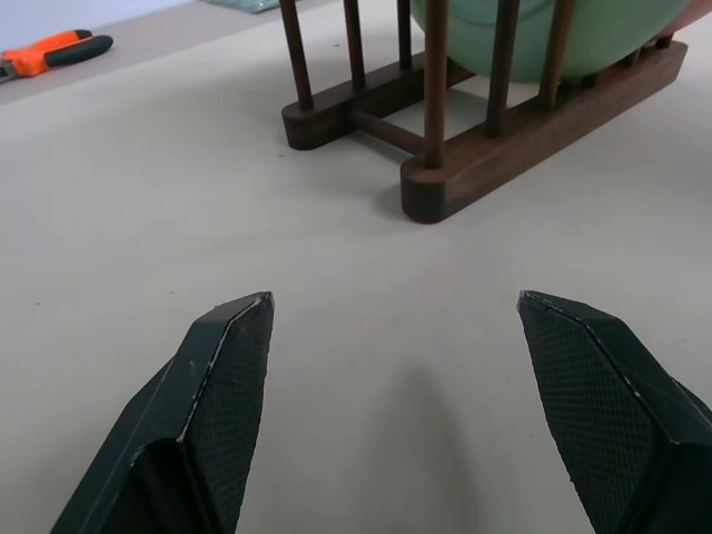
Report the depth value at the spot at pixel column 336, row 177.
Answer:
About 21.2 centimetres from the camera.
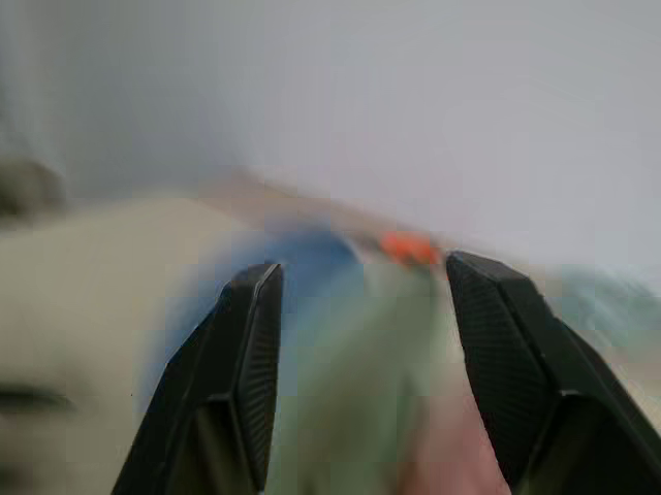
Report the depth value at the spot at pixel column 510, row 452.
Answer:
About 6.8 centimetres from the camera.
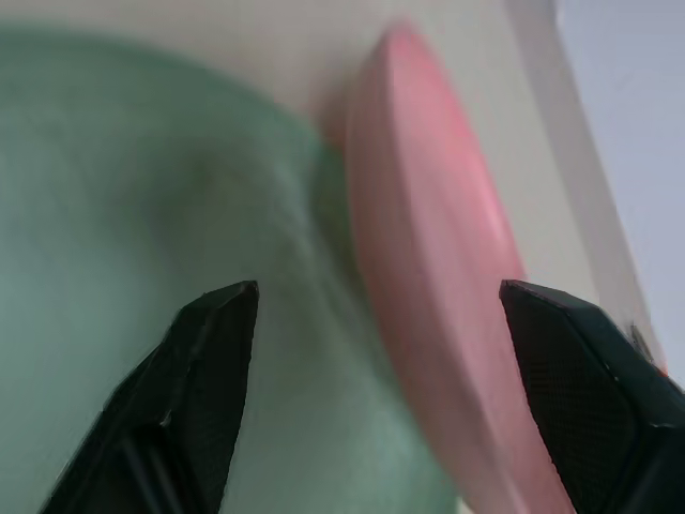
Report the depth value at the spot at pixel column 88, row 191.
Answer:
About 10.4 centimetres from the camera.
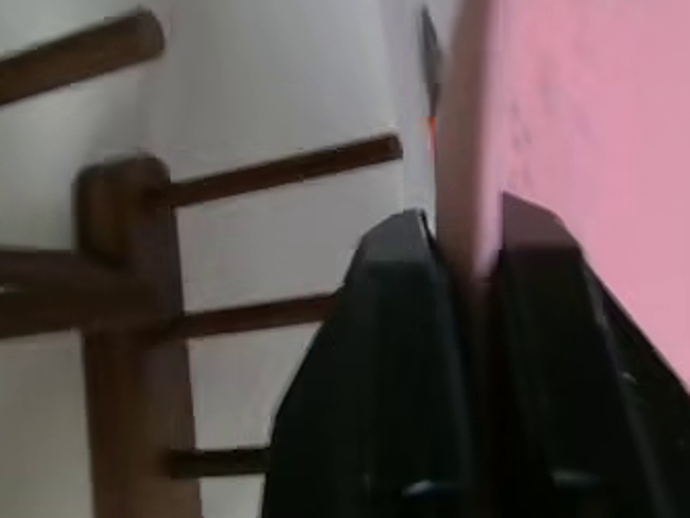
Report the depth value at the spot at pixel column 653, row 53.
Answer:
About 12.1 centimetres from the camera.
